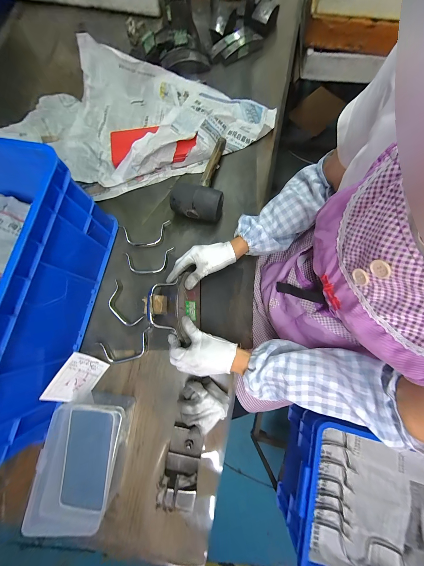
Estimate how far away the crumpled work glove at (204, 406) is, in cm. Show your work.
Edges: (204, 377), (204, 435)
Real size: about 11.2 cm
Size in pixels = 435 - 377 = 58 px
Focal length: about 200 px
Depth = focal length * real size / size in pixels = 200 * 11.2 / 58 = 38.6 cm
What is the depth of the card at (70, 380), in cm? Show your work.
Edges: (39, 399), (109, 365)
Real size: about 15.7 cm
Size in pixels = sqrt((109 - 39)^2 + (399 - 365)^2) = 78 px
Depth = focal length * real size / size in pixels = 200 * 15.7 / 78 = 40.3 cm
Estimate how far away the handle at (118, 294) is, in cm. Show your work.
Edges: (115, 280), (143, 319)
Real size: about 10.8 cm
Size in pixels = sqrt((143 - 115)^2 + (319 - 280)^2) = 48 px
Depth = focal length * real size / size in pixels = 200 * 10.8 / 48 = 45.0 cm
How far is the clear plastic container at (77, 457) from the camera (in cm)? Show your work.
Edges: (98, 393), (62, 537)
Real size: about 26.5 cm
Size in pixels = sqrt((98 - 62)^2 + (537 - 393)^2) = 148 px
Depth = focal length * real size / size in pixels = 200 * 26.5 / 148 = 35.8 cm
